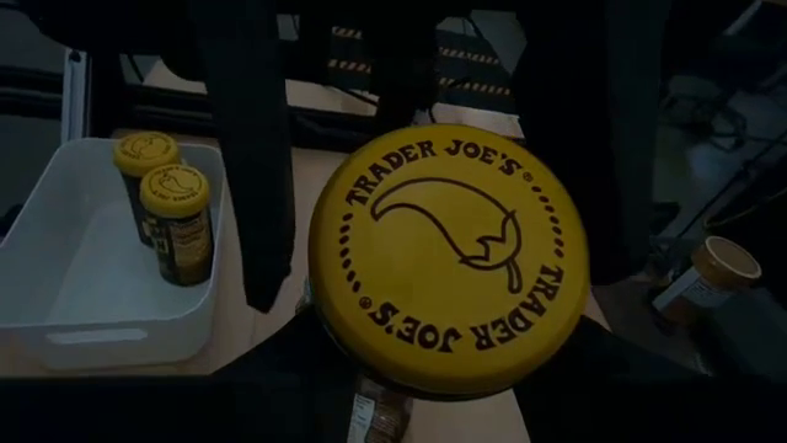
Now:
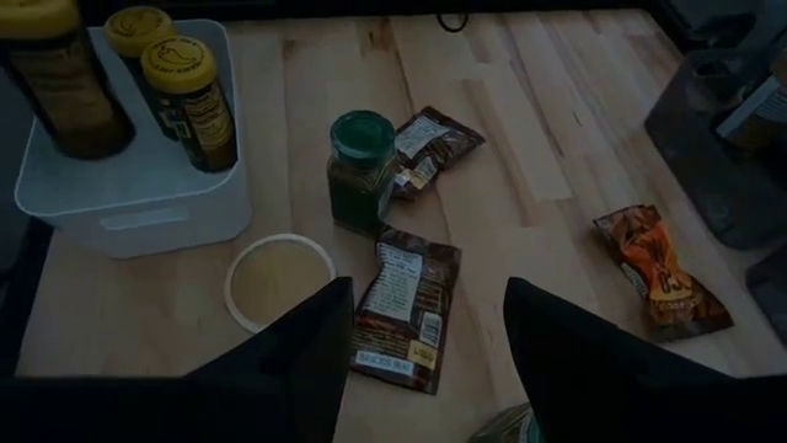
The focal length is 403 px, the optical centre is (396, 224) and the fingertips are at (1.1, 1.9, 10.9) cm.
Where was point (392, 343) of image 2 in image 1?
out of view
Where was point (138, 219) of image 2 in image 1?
[90, 336]
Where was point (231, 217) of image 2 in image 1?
[190, 337]
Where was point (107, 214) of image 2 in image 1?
[57, 330]
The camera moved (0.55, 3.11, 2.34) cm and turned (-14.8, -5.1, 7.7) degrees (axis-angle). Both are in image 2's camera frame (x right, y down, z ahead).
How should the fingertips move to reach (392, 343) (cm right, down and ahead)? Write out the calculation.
In image 1: out of view, so can't triangulate
Depth ≈ 29.5 cm
Right of the camera = (x − centre x) × depth ÷ focal length = (392 − 396) × 29.5 ÷ 403 = -0.3 cm
Down from the camera = (y − centre y) × depth ÷ focal length = (343 − 224) × 29.5 ÷ 403 = 8.7 cm
From the fingertips = (right, down, depth) − fingertips = (-0.3, 8.7, 29.5) − (1.1, 1.9, 10.9) = (-1.4, 6.8, 18.6) cm
Would closing now pinch that exact spot? no
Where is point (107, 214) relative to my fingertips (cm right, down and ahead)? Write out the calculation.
In image 1: (57, 330)
Lens distortion: small
Corrected for the turn = (57, 330) rotated by (14.8, 5.1, -7.7) degrees = (135, 258)
Disparity in y = 258 − 214 = 44 px
Pixels from centre = 258 − 224 = 34 px
Depth = (focal length × move down − pixels from centre × move ahead) ÷ disparity = (403 × 3.11 − 34 × 2.34) ÷ 44 = (1253.33 − 79.56) ÷ 44 = 1173.77 ÷ 44 = 26.7 cm
Right of the camera ≈ -19.4 cm
Down from the camera ≈ -0.7 cm
From the fingertips = (right, down, depth) − fingertips = (-19.4, -0.7, 26.7) − (1.1, 1.9, 10.9) = (-20.5, -2.6, 15.8) cm
Would closing now pinch that exact spot? no
